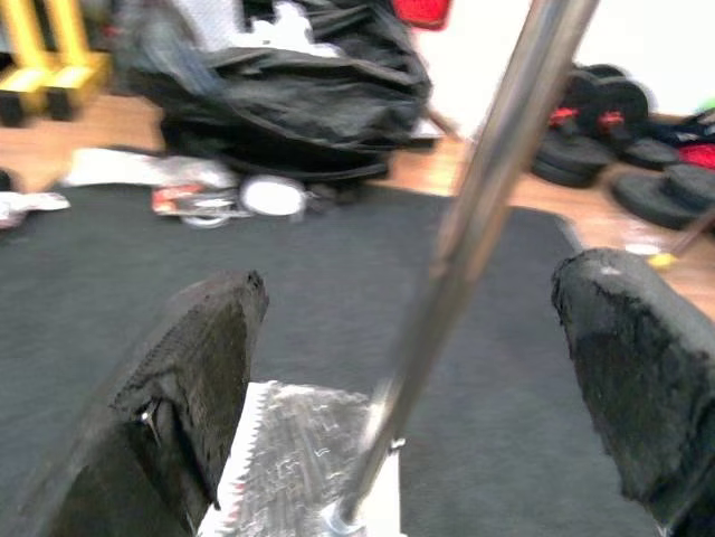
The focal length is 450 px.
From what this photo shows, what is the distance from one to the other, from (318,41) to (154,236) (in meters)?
0.478

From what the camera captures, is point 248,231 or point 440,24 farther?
point 440,24

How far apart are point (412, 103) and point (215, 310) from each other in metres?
0.711

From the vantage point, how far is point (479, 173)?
0.385 feet

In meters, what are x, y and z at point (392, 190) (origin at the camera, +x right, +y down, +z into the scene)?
(0.066, -0.134, 0.849)

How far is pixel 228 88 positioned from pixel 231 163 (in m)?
0.109

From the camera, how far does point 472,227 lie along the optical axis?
125 mm

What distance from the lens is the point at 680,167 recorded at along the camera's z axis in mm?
1021

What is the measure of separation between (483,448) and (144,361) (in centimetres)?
44.9

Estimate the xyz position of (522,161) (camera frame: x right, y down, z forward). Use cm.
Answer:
(4.1, -2.5, 11.4)

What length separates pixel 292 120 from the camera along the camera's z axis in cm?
69.6

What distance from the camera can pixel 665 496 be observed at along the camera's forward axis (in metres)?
0.066

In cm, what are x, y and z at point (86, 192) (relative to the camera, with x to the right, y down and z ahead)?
(-41.8, -10.7, 69.8)

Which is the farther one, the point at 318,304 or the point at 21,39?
the point at 21,39

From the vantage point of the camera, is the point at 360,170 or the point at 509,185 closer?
the point at 509,185

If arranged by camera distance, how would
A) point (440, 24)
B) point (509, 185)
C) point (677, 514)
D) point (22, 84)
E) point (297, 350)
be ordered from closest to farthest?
point (677, 514), point (509, 185), point (297, 350), point (22, 84), point (440, 24)

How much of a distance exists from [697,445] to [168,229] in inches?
26.55

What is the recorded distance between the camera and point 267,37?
83.1cm

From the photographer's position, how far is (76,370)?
45.0 cm

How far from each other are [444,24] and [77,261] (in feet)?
3.414

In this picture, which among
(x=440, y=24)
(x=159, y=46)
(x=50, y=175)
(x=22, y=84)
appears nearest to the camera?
(x=159, y=46)

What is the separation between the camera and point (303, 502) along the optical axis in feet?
0.986

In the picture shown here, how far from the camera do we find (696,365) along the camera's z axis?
0.062m
